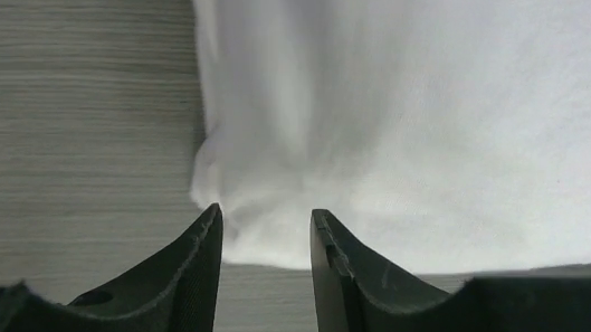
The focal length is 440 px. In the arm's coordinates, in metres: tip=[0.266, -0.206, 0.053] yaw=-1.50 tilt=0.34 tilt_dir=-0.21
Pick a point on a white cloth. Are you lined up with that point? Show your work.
White cloth: at (418, 57)
Where the gripper would land: (263, 178)
Offset right in the image ≈ 0.055 m
Offset up in the image ≈ 0.045 m
Image right, in the arm's axes = (cos(yaw), sin(yaw)) = (cos(-1.50), sin(-1.50)) = (0.071, -0.997)
Image up, in the arm's axes = (-sin(yaw), cos(yaw)) = (0.997, 0.071)
Move = offset right * image right + offset up * image up = 0.055 * (0.071, -0.997) + 0.045 * (0.997, 0.071) = (0.049, -0.052) m
Target = tip + move = (0.266, -0.206) + (0.049, -0.052) = (0.315, -0.258) m
Length of the move = sqrt(0.049^2 + (-0.052)^2) = 0.071 m
Lined up (within 0.02 m)? 0.071 >= 0.02, so no
